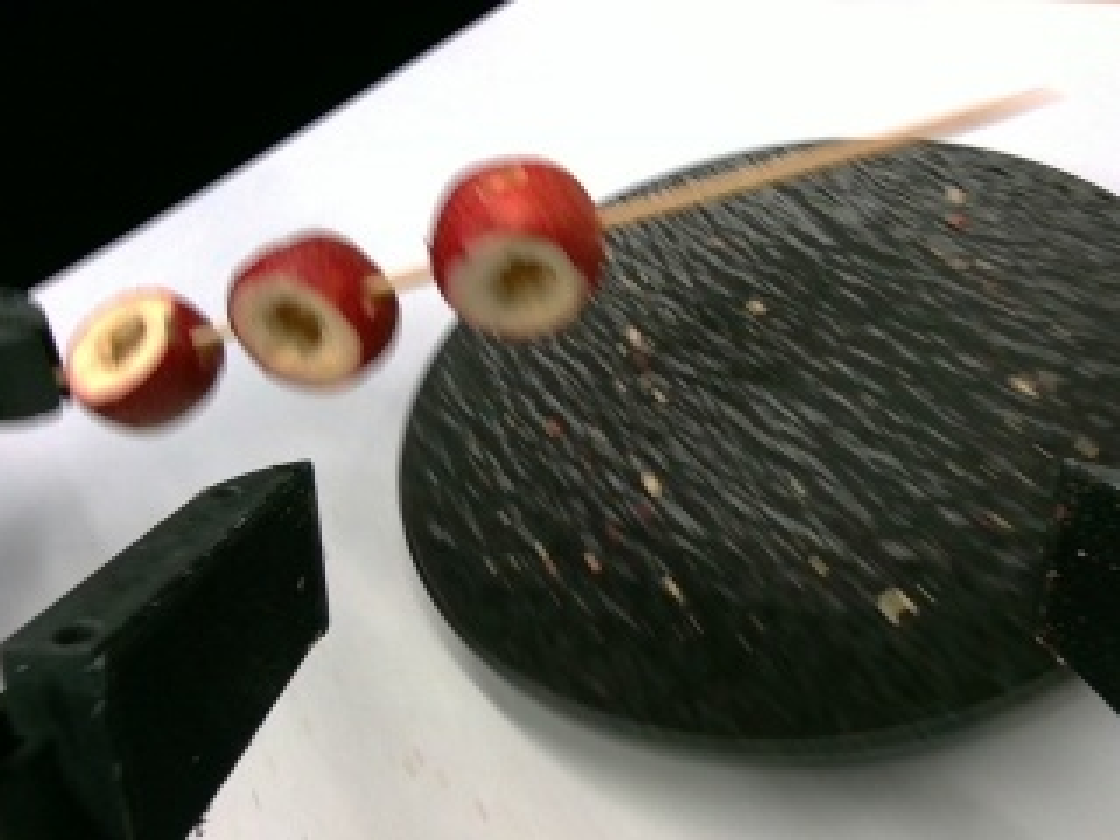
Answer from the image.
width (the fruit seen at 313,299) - 3 cm
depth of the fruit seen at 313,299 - 14 cm
